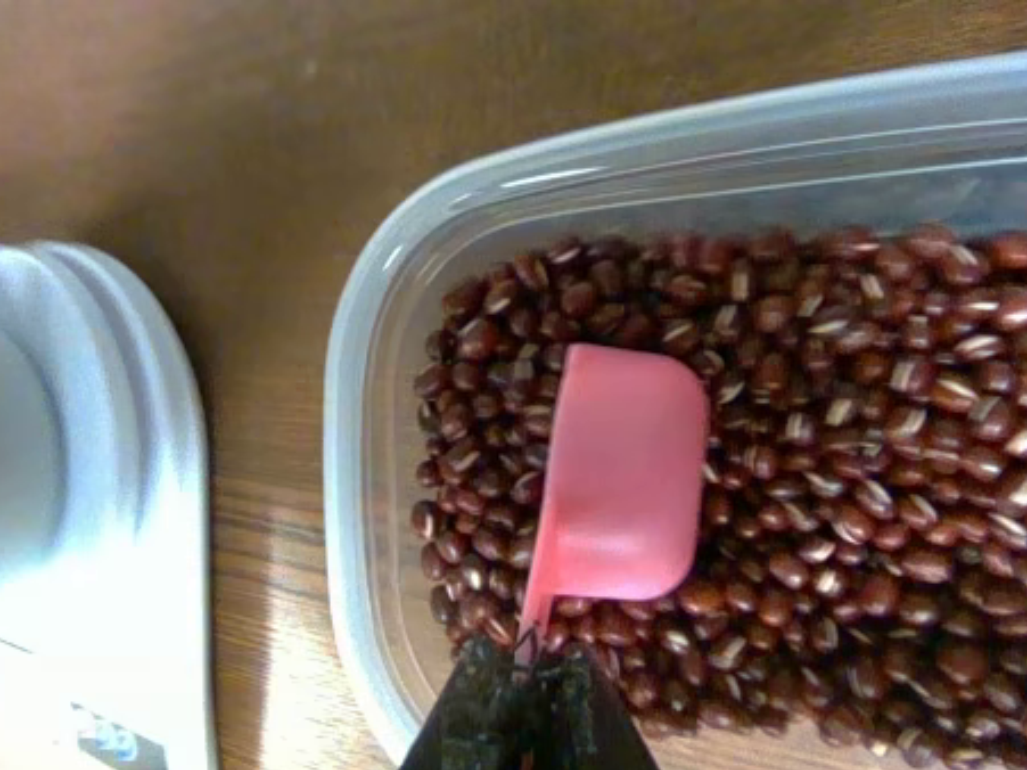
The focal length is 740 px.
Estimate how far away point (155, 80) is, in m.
0.277
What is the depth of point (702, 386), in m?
0.128
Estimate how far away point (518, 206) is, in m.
0.126
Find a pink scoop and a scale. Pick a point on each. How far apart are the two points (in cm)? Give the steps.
Pink scoop: pixel (629, 424), depth ≈ 11.4 cm
Scale: pixel (83, 641), depth ≈ 27.9 cm
Gap across the image ≈ 20.8 cm
Depth gap = 27.9 - 11.4 = 16.5 cm
Distance = √(gap across the image² + depth gap²) = √(20.8² + 16.5²) = 26.5 cm
